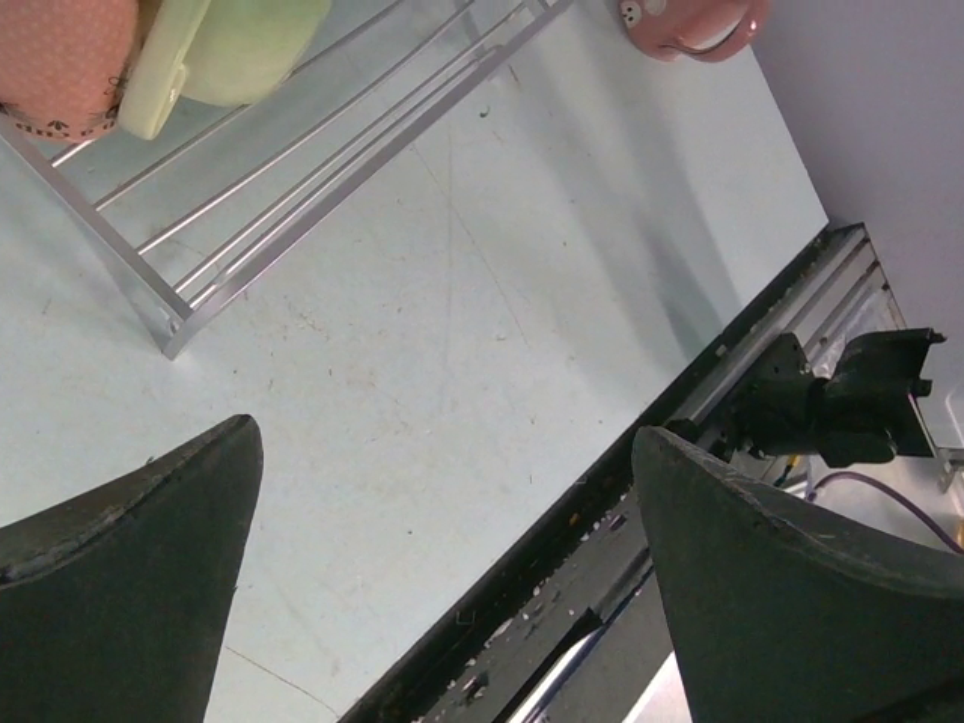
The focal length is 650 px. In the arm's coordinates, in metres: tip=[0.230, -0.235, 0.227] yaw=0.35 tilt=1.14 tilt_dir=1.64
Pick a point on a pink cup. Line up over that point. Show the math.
Pink cup: at (41, 51)
Where the gripper would land: (229, 463)
Error right in the picture ≈ -0.094 m
Error up in the picture ≈ 0.138 m
Picture right, in the arm's axes = (cos(yaw), sin(yaw)) = (cos(0.35), sin(0.35)) = (0.939, 0.343)
Picture up, in the arm's axes = (-sin(yaw), cos(yaw)) = (-0.343, 0.939)
Move = error right · picture right + error up · picture up = -0.094 · (0.939, 0.343) + 0.138 · (-0.343, 0.939) = (-0.136, 0.097) m
Goal = tip + move = (0.230, -0.235) + (-0.136, 0.097) = (0.094, -0.138) m
Length of the move = √((-0.136)² + 0.097²) = 0.167 m
Lined up before moving (within 0.02 m)? 0.167 ≥ 0.02, so no
